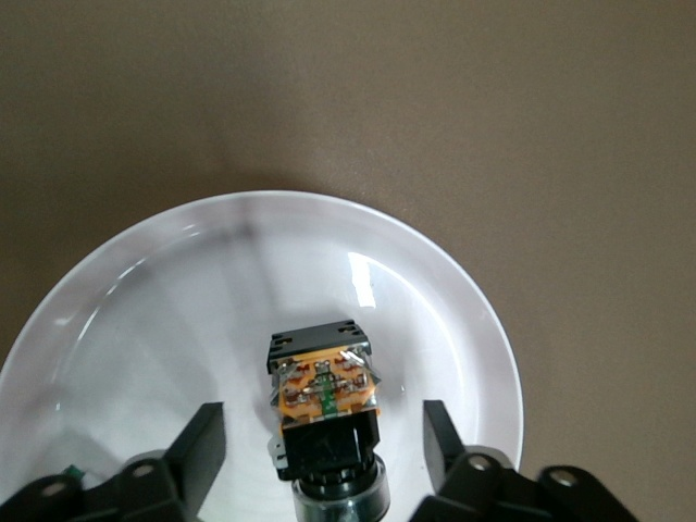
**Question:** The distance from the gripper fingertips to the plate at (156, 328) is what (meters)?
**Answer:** About 0.071 m

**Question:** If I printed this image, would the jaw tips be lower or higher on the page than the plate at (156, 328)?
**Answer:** Lower

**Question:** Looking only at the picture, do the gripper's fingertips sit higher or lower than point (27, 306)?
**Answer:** Lower

